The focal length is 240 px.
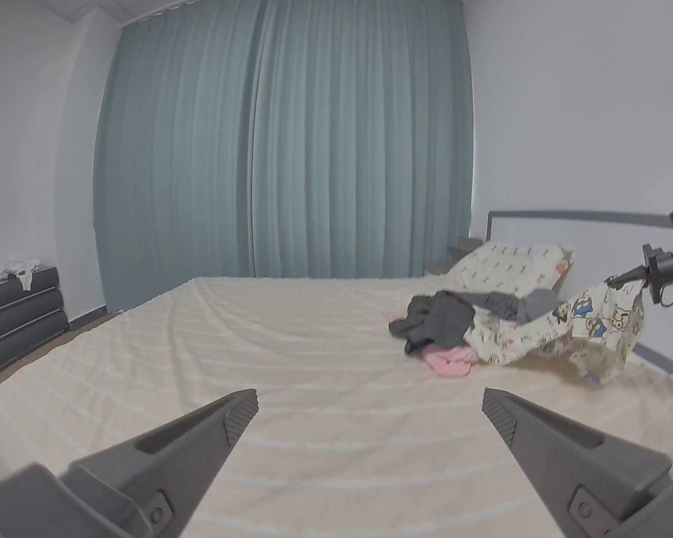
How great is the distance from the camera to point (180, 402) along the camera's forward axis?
0.426 meters

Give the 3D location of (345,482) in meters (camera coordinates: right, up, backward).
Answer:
(0.003, -0.307, -0.277)

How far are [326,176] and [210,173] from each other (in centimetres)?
88.0

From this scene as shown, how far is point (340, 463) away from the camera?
31.3 cm

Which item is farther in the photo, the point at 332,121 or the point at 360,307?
the point at 332,121

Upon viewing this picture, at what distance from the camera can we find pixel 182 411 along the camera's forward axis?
40.2cm

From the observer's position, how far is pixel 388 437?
356 millimetres

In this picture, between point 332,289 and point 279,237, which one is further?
point 279,237

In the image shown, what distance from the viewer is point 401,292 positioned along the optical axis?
1186 mm

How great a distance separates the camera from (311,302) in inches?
42.68

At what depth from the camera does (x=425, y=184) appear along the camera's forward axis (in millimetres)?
1714

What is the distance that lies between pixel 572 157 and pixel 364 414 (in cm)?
129.7

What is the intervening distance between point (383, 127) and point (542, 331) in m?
1.661

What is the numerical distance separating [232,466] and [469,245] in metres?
1.799

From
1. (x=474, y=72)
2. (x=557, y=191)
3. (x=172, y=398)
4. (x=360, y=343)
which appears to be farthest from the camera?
(x=474, y=72)

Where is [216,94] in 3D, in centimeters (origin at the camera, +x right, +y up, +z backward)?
(-95.6, 132.3, -154.2)

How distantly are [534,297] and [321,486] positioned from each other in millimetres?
901

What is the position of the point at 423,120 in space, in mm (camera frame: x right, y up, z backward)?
(636, 1149, -1595)

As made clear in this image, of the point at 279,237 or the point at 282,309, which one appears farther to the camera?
the point at 279,237

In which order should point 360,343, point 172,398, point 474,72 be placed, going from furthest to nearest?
point 474,72 → point 360,343 → point 172,398

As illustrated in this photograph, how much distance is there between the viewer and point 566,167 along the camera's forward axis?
29.76 inches

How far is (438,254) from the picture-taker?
186.5cm

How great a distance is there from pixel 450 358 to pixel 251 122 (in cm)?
190.1
